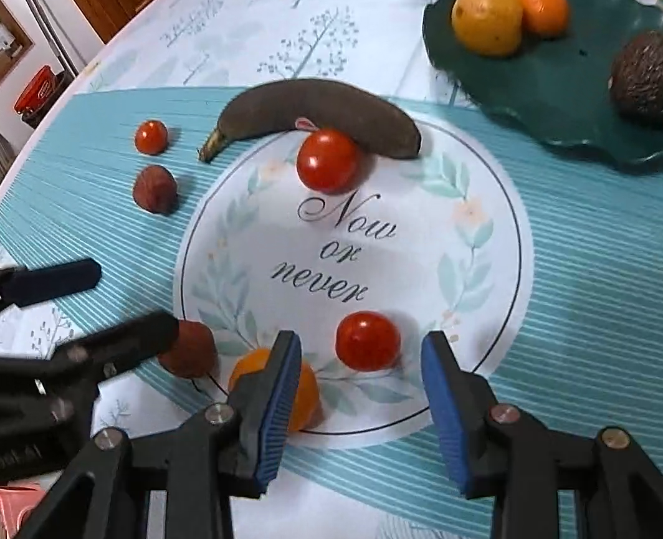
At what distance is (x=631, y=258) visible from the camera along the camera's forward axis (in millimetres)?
150

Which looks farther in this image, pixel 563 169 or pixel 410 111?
pixel 410 111

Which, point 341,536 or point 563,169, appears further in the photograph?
point 563,169

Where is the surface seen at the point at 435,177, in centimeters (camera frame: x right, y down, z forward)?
(5.8, -5.1, 20.1)

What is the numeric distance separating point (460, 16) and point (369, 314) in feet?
0.665

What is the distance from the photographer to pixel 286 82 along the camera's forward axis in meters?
0.223

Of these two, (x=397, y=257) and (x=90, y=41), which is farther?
(x=90, y=41)

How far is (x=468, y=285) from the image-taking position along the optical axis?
173mm

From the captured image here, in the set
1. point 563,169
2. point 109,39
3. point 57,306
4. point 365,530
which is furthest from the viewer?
point 109,39

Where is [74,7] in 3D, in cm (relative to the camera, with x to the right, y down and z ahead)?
(-97.1, -91.4, 89.8)

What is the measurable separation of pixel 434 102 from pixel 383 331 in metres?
0.158

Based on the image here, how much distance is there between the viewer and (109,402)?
7.92 inches

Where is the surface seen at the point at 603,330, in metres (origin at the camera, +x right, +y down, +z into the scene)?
(0.126, 0.031, 0.144)

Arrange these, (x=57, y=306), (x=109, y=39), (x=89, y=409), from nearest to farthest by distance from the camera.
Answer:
(x=89, y=409) < (x=57, y=306) < (x=109, y=39)

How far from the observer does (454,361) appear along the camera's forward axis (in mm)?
101

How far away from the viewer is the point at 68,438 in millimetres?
78

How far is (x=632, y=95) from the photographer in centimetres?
14.9

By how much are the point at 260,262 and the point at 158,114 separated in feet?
0.689

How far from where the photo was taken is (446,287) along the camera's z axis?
0.575 feet

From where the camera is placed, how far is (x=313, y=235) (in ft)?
0.681

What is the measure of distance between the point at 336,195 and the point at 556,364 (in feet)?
0.481

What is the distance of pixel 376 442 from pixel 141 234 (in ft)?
0.675

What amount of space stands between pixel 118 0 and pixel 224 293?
137.9 cm
